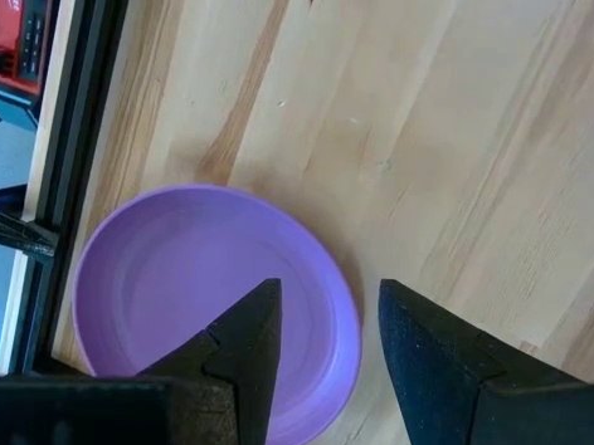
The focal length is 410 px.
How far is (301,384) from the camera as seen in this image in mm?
282

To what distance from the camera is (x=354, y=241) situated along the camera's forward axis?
0.850 feet

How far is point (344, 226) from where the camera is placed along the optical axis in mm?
258

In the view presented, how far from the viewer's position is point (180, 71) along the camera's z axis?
25.5cm

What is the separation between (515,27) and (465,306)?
16.2 cm

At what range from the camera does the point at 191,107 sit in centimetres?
25.9

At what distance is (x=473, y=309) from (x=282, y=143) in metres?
0.159

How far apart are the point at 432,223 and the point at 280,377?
0.151 metres

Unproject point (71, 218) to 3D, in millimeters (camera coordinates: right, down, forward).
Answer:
(-160, -3, 287)

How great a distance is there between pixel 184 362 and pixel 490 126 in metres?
0.222

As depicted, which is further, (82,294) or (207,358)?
(82,294)

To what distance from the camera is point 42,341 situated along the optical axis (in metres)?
0.315

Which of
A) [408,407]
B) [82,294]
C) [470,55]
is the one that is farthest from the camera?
[82,294]

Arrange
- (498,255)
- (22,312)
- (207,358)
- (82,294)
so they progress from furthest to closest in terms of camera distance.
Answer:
(22,312) → (82,294) → (498,255) → (207,358)

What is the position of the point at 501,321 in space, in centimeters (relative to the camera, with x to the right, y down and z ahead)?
(12.8, 6.2, 25.2)

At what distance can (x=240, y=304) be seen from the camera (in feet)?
0.285

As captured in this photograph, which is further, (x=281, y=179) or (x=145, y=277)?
(x=145, y=277)

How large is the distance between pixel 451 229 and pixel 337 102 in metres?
0.102

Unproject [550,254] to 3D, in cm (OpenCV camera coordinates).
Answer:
(15.0, 1.9, 23.8)

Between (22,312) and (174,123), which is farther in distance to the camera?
(22,312)

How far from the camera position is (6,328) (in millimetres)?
316

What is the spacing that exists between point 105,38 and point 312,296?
0.206 meters

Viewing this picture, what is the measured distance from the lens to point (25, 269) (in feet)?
0.953
